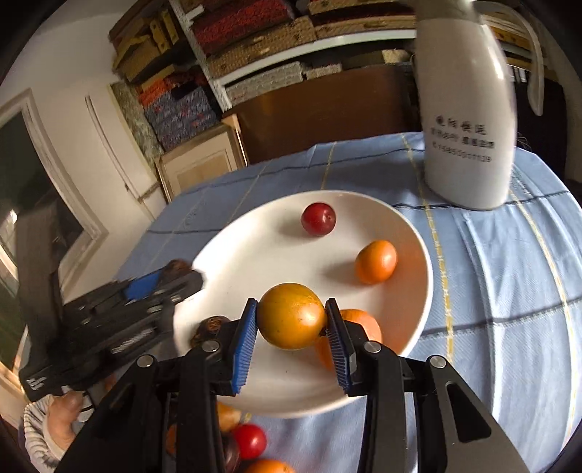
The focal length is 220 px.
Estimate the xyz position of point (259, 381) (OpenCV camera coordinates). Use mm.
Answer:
(-27, 110, 159)

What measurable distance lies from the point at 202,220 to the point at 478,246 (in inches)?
17.98

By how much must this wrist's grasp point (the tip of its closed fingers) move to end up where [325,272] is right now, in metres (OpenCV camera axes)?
(0.032, -0.011, 0.096)

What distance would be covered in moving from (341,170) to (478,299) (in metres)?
0.302

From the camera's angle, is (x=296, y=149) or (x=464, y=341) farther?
(x=296, y=149)

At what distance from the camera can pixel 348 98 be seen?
31.48 inches

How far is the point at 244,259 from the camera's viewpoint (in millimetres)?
279

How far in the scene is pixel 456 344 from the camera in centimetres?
13.2

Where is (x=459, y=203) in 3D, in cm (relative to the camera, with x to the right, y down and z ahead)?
(21.4, -5.7, 22.5)

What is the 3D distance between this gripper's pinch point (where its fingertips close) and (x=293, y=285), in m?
0.021

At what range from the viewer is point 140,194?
45.52 inches

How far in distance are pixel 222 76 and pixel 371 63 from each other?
0.718 m

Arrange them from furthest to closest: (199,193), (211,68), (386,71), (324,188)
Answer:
(211,68), (386,71), (199,193), (324,188)

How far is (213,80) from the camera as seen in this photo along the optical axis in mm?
849

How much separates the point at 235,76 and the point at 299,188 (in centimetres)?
90.8

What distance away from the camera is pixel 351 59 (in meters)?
0.739

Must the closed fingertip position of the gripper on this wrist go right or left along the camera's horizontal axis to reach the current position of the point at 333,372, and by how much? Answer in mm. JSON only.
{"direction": "right", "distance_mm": 29}

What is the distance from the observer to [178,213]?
1.632 feet

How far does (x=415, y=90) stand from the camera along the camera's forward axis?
678 millimetres

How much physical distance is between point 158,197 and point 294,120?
3.328ft

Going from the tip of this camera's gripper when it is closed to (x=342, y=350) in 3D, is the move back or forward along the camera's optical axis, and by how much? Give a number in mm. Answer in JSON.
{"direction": "back", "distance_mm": 55}

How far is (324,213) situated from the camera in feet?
0.801

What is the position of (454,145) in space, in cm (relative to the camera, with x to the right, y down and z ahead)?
(18.3, -11.5, 18.4)

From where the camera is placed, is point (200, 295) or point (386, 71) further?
point (386, 71)

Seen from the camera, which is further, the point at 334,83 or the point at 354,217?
the point at 334,83

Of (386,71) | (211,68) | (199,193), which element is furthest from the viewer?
(211,68)

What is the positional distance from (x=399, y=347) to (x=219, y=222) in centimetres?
35.2
